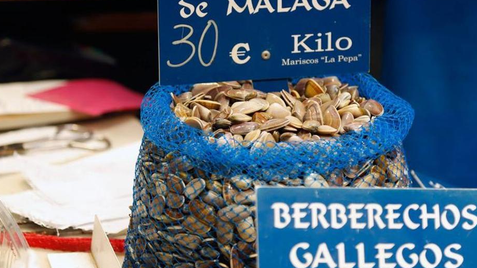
**Question:** Looking at this photo, what's the depth of the pink paper (centimeters)?
**Answer:** 158.0

**Question:** I'd like the distance from the camera to the metal scissors. (Unit: centimeters)
**Answer:** 142.2

**Question:** Give me the direct distance from the pink paper located at (92, 97) to the metal scissors located at (51, 143). (Unit: centimeters)
**Answer:** 16.9

**Question:** For point (343, 135) and point (455, 119), whose distance to the camera is larger?
**Answer:** point (455, 119)

**Question:** Distance of the pile of clam shells located at (274, 111) from the lens (centimeters)?
**Answer:** 98.8

**Question:** Distance of point (319, 221) from the lens (centimeters)?
**Answer:** 89.0

**Question:** What's the z-distance of point (185, 29) from the camera (centimeters)?
**Answer:** 101.0

